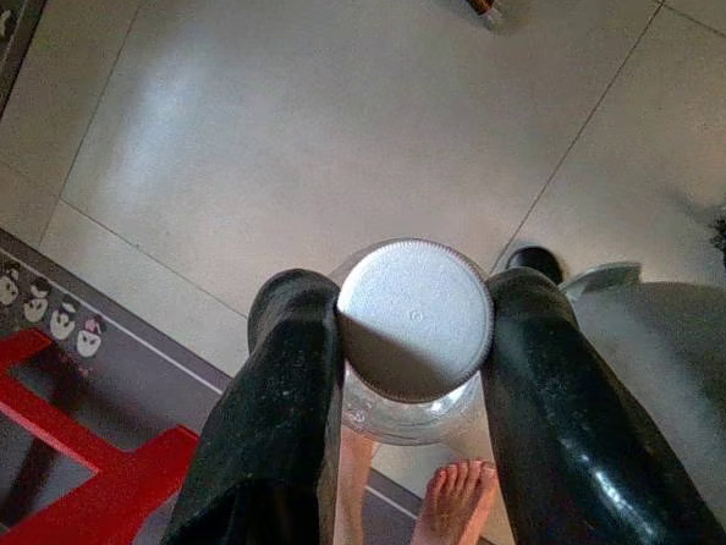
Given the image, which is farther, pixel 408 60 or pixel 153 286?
pixel 153 286

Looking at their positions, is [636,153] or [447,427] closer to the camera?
[447,427]

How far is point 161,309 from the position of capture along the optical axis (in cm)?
75.0

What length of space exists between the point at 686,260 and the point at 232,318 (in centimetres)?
59.9

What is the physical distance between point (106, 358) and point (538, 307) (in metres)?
0.830

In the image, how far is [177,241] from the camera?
0.730 meters

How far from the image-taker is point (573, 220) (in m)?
0.603

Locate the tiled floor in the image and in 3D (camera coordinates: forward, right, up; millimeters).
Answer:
(322, 125), at (657, -54, 196)

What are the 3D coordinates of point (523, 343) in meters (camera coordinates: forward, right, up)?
(0.073, 0.024, -0.011)

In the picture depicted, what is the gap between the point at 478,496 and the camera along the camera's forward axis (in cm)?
63.5

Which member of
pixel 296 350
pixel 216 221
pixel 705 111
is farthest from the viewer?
pixel 216 221

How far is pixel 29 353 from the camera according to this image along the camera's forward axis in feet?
2.527

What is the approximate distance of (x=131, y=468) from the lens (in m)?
0.656

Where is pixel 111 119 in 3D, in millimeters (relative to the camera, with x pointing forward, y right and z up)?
(733, -370, 226)

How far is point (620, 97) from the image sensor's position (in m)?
0.577

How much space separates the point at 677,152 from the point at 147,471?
78.3cm

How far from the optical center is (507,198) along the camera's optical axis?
0.615 metres

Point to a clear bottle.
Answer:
(411, 402)

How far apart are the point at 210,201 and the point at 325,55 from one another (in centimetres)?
25.5
